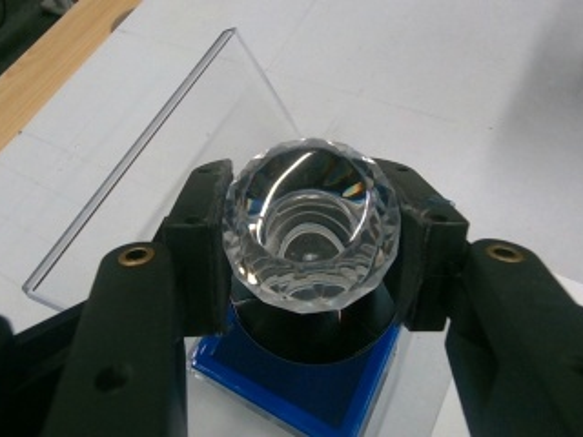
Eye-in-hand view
Please tell me the depth of point x=150, y=372 as seen from the camera. Give it in mm. No need to be exact.
~53 mm
Calculate the distance from point x=35, y=22 to point x=152, y=31. Give it in mm. No need to be exact.
~1567 mm
I'd like the distance from the camera to point x=133, y=192. Give it in mm. No need to be exact.
~254 mm
What distance separates point x=516, y=82 from the camera? Give it in mm. No need to be exact.
~258 mm
What's farther from the viewpoint: point x=20, y=75 or point x=35, y=22?
point x=35, y=22
Which is the more distant of point x=39, y=203 and point x=152, y=31?
point x=152, y=31
Judging from the image, how far is point x=150, y=372 from point x=20, y=75? Give it in mm. No need to be exact.
~400 mm
Work out how far point x=39, y=203 is from point x=133, y=192. Give it in mm. No need to be exact.
~67 mm
